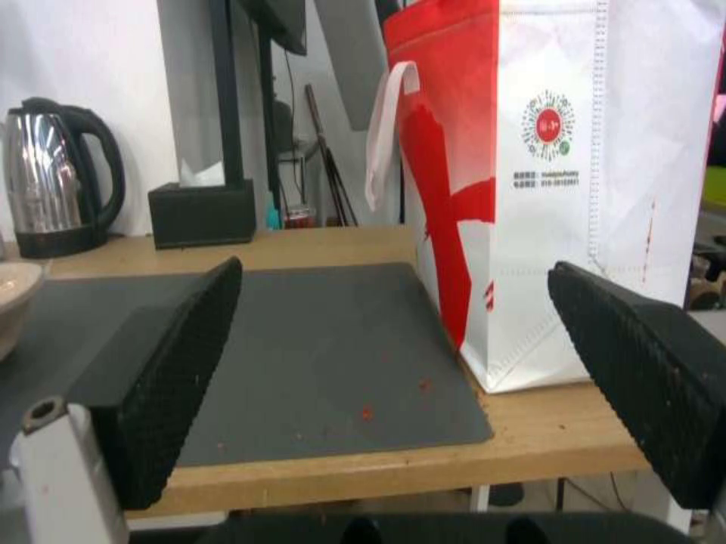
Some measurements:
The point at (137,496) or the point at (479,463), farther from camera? The point at (479,463)
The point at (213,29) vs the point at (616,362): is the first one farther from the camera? Yes
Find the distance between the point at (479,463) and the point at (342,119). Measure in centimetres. 278.8cm
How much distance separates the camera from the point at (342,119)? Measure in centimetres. 287.2cm
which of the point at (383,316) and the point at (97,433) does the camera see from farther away The point at (383,316)
